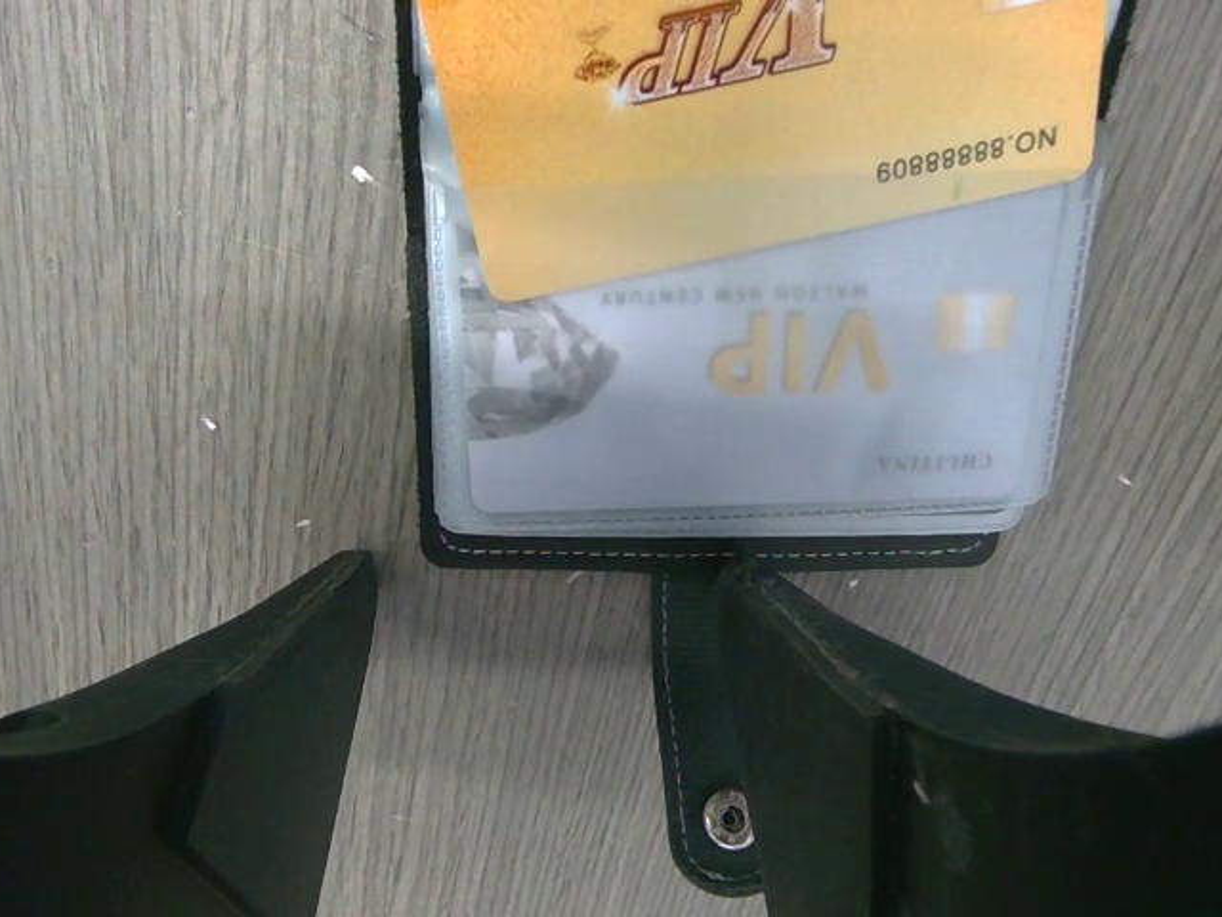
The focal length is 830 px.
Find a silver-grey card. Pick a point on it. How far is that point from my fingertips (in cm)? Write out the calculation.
Where the fingertips would meet: at (538, 569), depth ≈ 14.9 cm
Silver-grey card: at (751, 402), depth ≈ 12.3 cm
Forward = object depth − fingertip depth = 12.3 − 14.9 = -2.6 cm
Right of the fingertips ≈ 3.2 cm
Down from the fingertips ≈ -2.8 cm
Total distance = √(forward² + right² + down²) = √((-2.6)² + 3.2² + (-2.8)²) = 5.0 cm
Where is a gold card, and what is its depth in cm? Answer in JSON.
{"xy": [751, 134], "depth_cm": 10.9}
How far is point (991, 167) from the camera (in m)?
0.11
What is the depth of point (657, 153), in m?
0.11
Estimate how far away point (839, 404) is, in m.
0.12
